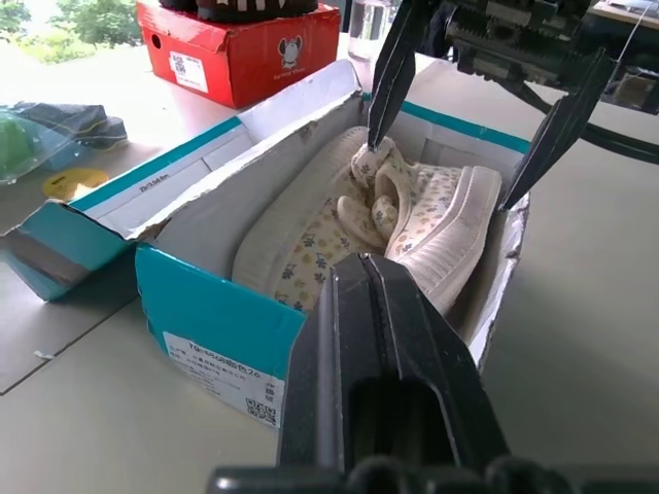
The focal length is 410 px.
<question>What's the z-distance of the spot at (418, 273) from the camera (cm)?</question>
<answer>19.1</answer>
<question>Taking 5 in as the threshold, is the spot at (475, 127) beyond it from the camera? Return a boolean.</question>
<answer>True</answer>
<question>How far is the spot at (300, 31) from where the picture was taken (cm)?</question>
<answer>48.2</answer>
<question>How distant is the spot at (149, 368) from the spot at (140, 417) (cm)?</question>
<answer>2.6</answer>
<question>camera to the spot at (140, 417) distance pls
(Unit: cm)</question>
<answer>19.2</answer>
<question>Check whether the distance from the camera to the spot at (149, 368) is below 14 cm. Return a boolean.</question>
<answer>False</answer>
